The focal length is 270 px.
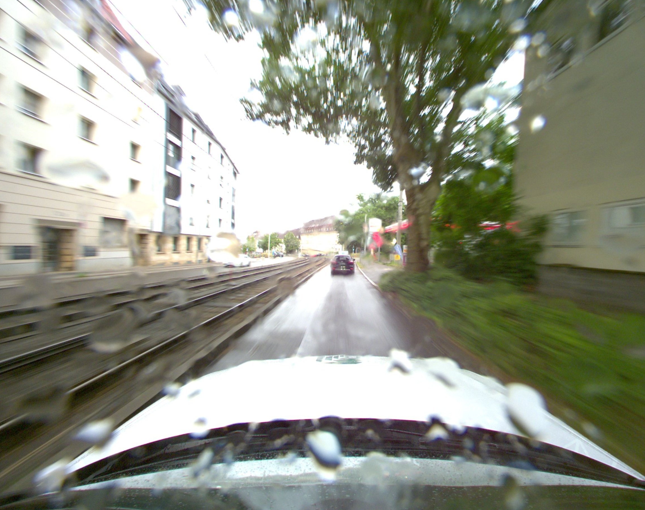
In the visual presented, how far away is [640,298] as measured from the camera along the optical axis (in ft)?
18.1

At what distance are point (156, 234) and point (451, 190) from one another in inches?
984

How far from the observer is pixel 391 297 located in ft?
27.4

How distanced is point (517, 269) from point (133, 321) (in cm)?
1146

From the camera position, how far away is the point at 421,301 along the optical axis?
611 centimetres

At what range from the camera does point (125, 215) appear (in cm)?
2174

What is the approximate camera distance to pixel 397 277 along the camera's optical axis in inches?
327

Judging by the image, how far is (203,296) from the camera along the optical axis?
981 centimetres

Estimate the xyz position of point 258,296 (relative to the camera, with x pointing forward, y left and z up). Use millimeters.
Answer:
(9472, 2160, -1403)

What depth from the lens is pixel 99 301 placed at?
8.40 meters

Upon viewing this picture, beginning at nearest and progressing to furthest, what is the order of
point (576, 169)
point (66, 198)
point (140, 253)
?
1. point (576, 169)
2. point (66, 198)
3. point (140, 253)

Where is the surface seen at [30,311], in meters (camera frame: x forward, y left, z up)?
(6.86, 6.95, -1.32)

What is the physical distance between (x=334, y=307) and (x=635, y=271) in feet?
22.4

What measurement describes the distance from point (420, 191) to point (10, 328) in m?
10.3

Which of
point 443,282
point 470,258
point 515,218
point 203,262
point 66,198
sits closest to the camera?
point 443,282

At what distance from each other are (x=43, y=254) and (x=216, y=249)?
22906 millimetres

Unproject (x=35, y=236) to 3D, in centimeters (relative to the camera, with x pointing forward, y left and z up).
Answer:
(1550, 1548, 102)

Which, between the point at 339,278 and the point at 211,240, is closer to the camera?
the point at 339,278

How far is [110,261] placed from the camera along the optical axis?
20464 millimetres

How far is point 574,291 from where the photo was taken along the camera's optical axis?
7.12m

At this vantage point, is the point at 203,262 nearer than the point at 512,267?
No

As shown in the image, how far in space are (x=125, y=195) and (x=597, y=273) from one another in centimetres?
2722

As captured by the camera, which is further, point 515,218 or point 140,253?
point 140,253
